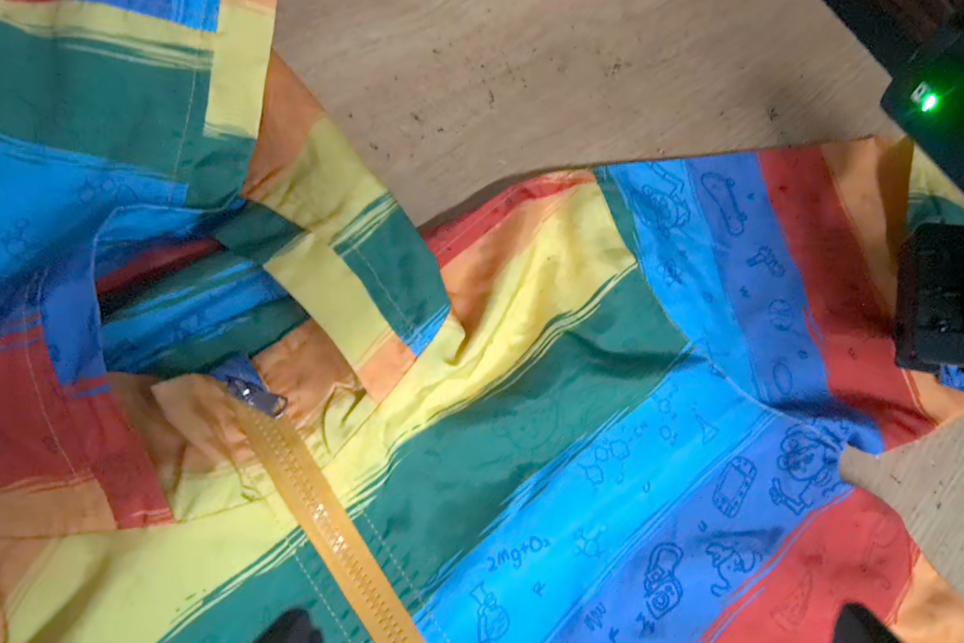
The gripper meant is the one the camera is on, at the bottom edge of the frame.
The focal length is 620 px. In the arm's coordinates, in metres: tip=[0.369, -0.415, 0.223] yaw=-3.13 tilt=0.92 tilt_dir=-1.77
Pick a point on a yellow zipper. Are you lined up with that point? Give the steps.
Yellow zipper: at (365, 568)
Spot straight below the gripper: (434, 599)
Error right in the picture ≈ -0.031 m
Error up in the picture ≈ 0.011 m
Picture right, in the arm's axes = (cos(yaw), sin(yaw)) = (cos(-3.13), sin(-3.13)) = (-1.000, -0.012)
Picture up, in the arm's axes = (-sin(yaw), cos(yaw)) = (0.012, -1.000)
Move = error right × picture right + error up × picture up = -0.031 × (-1.000, -0.012) + 0.011 × (0.012, -1.000) = (0.031, -0.011) m
New position = tip + move = (0.369, -0.415) + (0.031, -0.011) = (0.400, -0.426) m
Length of the move = √(0.031² + (-0.011)²) = 0.033 m
Lined up (within 0.02 m)? 0.033 ≥ 0.02, so no
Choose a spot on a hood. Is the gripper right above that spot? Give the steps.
Hood: at (57, 110)
Spot straight below the gripper: (434, 599)
Error right in the picture ≈ -0.190 m
Error up in the picture ≈ 0.195 m
Picture right, in the arm's axes = (cos(yaw), sin(yaw)) = (cos(-3.13), sin(-3.13)) = (-1.000, -0.012)
Picture up, in the arm's axes = (-sin(yaw), cos(yaw)) = (0.012, -1.000)
Move = error right × picture right + error up × picture up = -0.190 × (-1.000, -0.012) + 0.195 × (0.012, -1.000) = (0.192, -0.193) m
New position = tip + move = (0.369, -0.415) + (0.192, -0.193) = (0.561, -0.608) m
Length of the move = √(0.192² + (-0.193)²) = 0.272 m
Lined up (within 0.02 m)? 0.272 ≥ 0.02, so no
